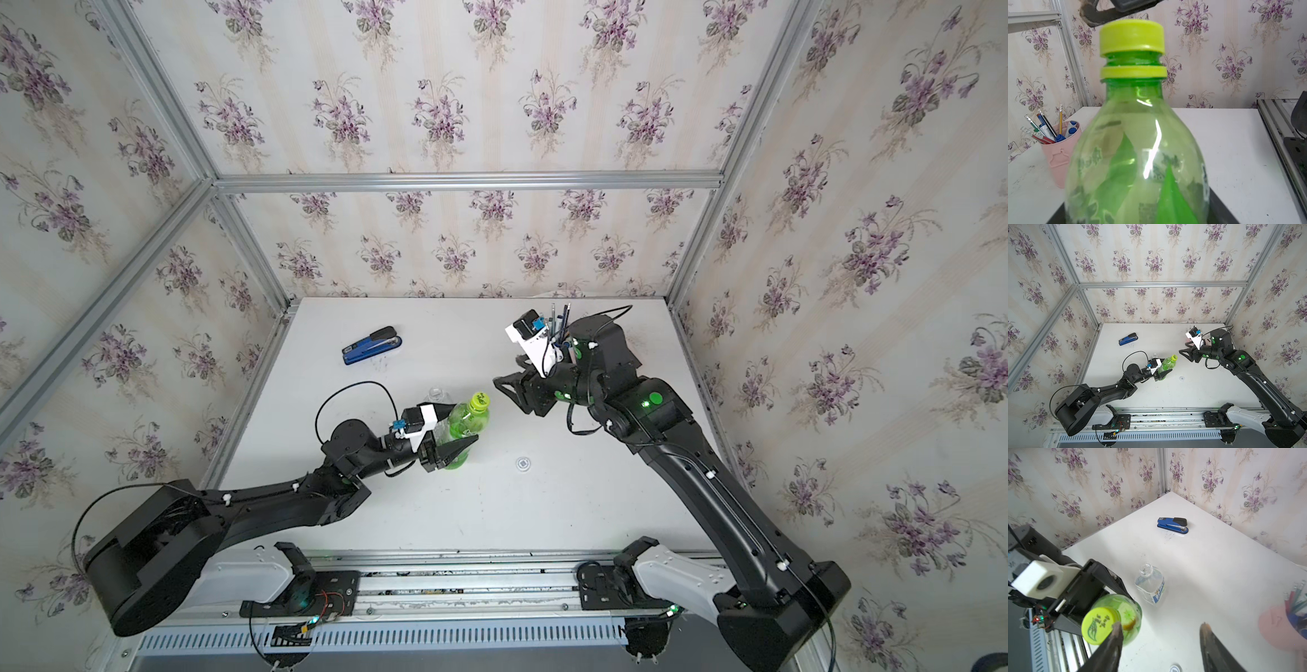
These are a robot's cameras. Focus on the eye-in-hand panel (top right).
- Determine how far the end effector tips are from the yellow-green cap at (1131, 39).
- Close to 7.3 centimeters.
